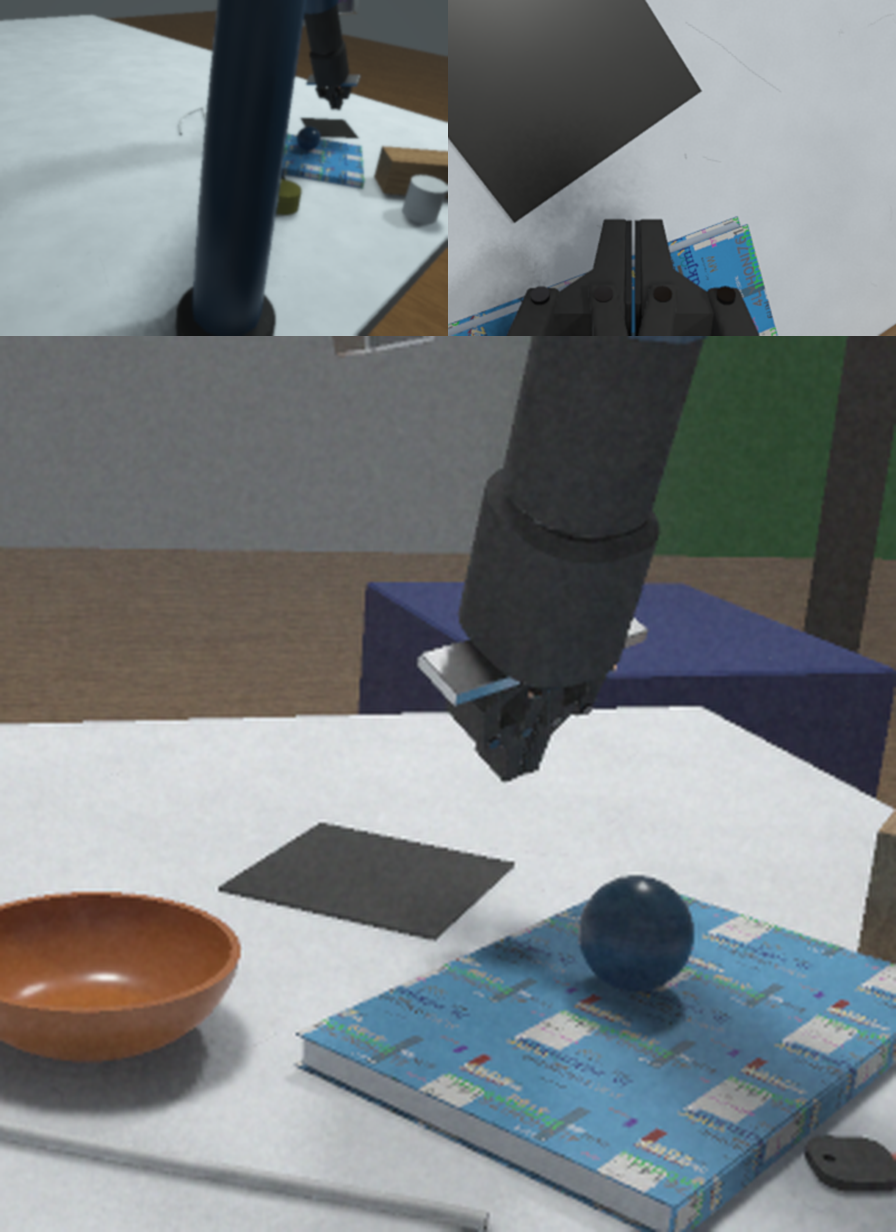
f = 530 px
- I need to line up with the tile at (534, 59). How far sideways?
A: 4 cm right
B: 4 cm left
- B
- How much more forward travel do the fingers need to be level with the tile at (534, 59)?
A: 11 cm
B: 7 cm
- B
